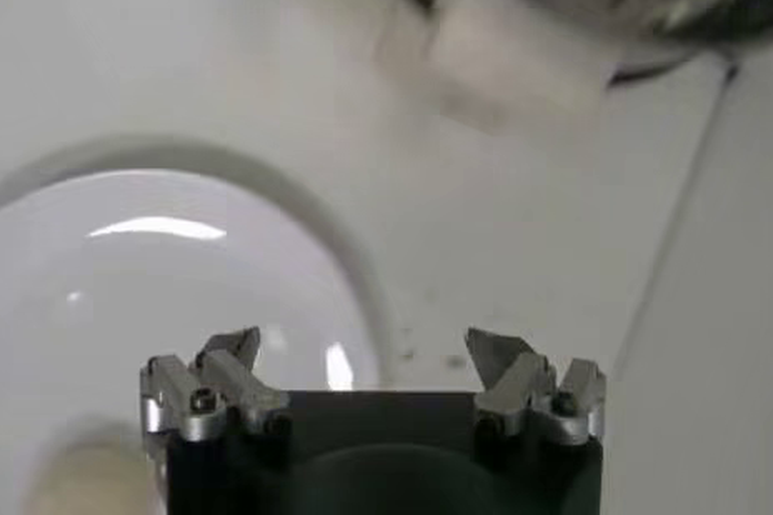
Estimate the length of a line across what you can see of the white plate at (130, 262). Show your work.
Actual span ≈ 17.8 cm
Edge pixels: (44, 189), (131, 434)
Span in pixels = √((131 - 44)² + (434 - 189)²) = 260 px
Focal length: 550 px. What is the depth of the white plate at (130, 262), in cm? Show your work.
Depth = focal length × actual span / span in pixels = 550 × 17.8 / 260 = 37.7 cm
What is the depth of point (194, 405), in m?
0.148
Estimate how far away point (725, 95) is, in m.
0.498
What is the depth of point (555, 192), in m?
0.460
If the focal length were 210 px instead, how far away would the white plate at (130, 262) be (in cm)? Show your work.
Depth = focal length × actual span / span in pixels = 210 × 17.8 / 260 = 14.4 cm
